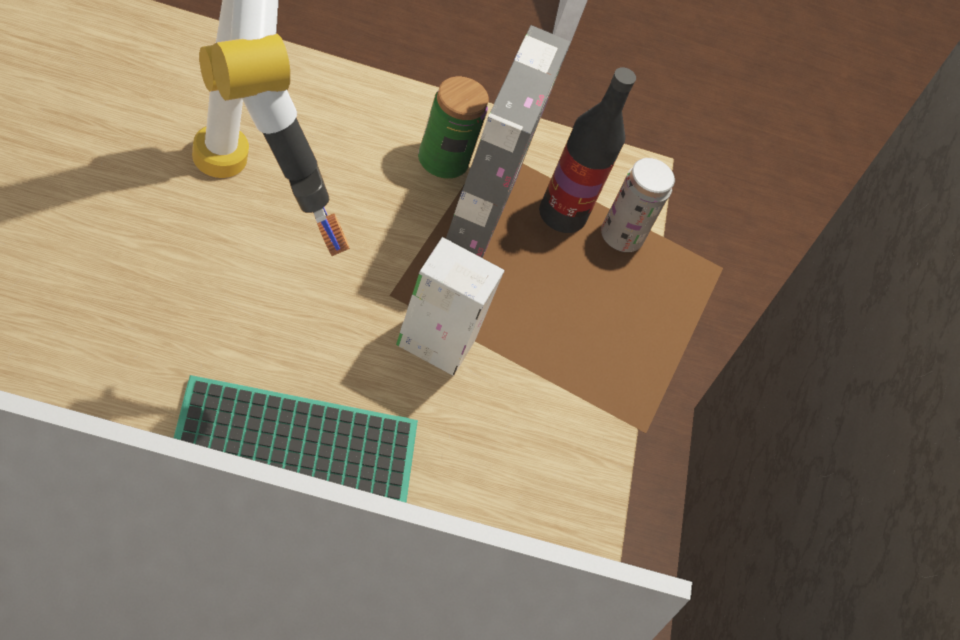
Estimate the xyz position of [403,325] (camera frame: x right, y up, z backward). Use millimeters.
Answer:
(-102, -7, -1788)

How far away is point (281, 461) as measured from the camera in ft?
5.49

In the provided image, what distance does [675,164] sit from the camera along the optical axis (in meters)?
3.09

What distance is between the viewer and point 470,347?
1.84 m

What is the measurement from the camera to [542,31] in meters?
1.81

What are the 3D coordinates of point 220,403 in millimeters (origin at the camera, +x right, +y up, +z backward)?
(-331, -106, -1702)

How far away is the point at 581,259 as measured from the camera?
1.99m

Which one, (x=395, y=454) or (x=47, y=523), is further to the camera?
(x=395, y=454)

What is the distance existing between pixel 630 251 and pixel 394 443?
1.679 feet

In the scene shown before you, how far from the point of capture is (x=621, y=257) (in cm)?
200.7

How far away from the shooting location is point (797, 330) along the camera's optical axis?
2.21 meters

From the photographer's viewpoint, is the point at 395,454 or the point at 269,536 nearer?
the point at 269,536

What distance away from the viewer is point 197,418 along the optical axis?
5.510 feet

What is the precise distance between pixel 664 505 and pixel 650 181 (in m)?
0.88

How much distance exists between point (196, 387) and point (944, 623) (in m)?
0.93

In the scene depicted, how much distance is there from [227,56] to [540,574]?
63.4 cm

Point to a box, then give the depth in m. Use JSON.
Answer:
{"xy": [448, 306], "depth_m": 1.714}

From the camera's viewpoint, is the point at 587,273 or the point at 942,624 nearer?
the point at 942,624
